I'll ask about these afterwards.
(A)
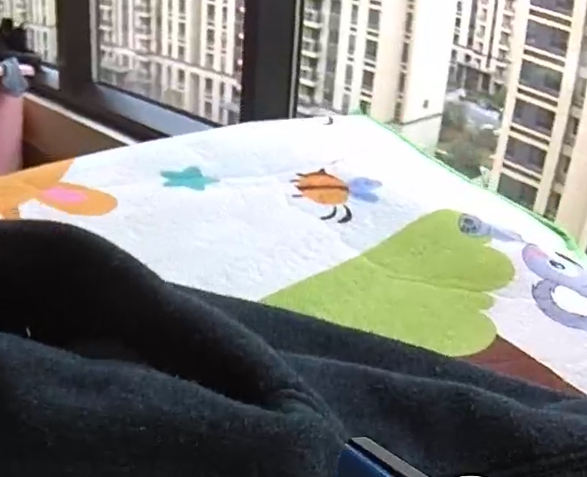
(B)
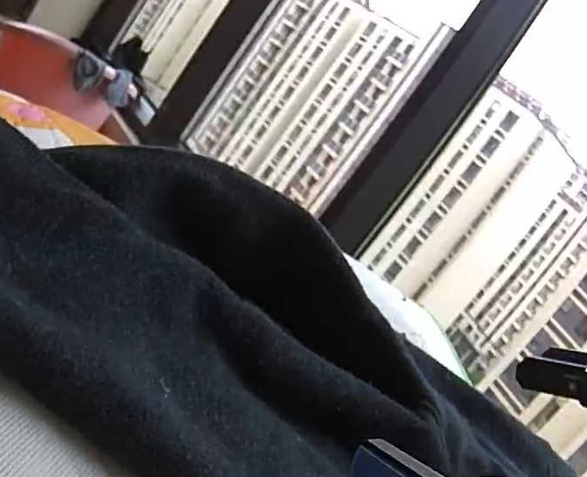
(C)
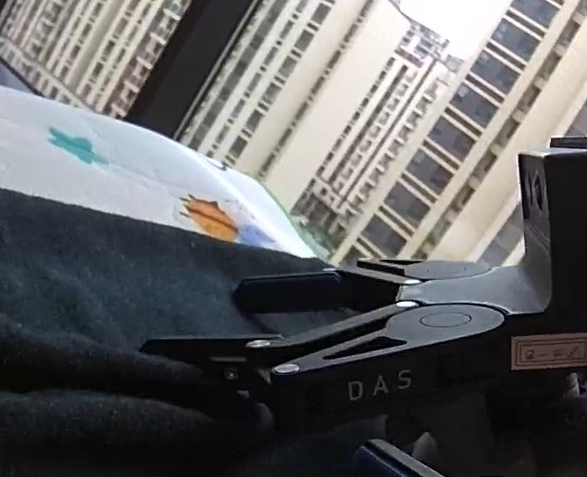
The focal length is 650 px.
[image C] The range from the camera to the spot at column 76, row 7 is 1359 millimeters.
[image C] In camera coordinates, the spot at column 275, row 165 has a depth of 1129 millimeters.
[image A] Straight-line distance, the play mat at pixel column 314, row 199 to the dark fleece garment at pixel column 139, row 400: 312 millimeters.
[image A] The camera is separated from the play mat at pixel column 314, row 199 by 485 millimeters.
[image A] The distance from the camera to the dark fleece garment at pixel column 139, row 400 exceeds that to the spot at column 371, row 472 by 71 millimeters.
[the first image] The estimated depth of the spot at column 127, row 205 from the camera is 447 millimeters.
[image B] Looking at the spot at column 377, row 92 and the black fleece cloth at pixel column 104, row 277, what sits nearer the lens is the black fleece cloth at pixel column 104, row 277.
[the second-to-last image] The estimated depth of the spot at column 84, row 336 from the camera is 205 millimeters.
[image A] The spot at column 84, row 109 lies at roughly 1597 millimeters from the camera.
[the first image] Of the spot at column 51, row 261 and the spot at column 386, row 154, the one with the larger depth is the spot at column 386, row 154.
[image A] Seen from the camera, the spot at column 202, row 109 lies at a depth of 1438 millimeters.
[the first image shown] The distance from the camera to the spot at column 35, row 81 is 1762 millimeters.
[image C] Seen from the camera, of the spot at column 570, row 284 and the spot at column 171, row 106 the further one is the spot at column 171, row 106.
